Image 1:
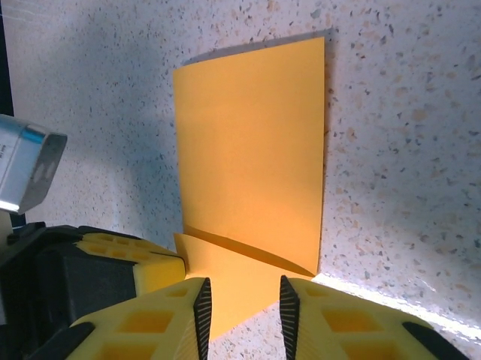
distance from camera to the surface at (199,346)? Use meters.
Looking through the camera, the surface at (199,346) is about 0.075 m away.

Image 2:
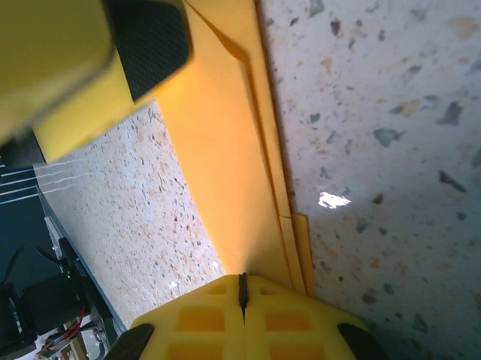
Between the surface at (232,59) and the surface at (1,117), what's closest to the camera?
Depth-wise, of the surface at (232,59) and the surface at (1,117), the nearer is the surface at (1,117).

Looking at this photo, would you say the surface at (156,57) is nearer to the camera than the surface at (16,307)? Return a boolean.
True

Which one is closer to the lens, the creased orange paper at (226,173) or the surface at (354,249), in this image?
Of the creased orange paper at (226,173) and the surface at (354,249), nearest the camera position is the surface at (354,249).

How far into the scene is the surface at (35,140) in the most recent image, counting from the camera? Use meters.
The surface at (35,140) in the most recent image is at a depth of 0.094 m.

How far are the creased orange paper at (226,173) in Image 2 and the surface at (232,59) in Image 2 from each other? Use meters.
The creased orange paper at (226,173) in Image 2 and the surface at (232,59) in Image 2 sit about 0.031 m from each other.

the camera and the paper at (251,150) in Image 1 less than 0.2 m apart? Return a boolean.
True

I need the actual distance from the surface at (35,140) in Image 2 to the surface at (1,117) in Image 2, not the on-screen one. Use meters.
Between the surface at (35,140) in Image 2 and the surface at (1,117) in Image 2, the distance is 0.066 m.

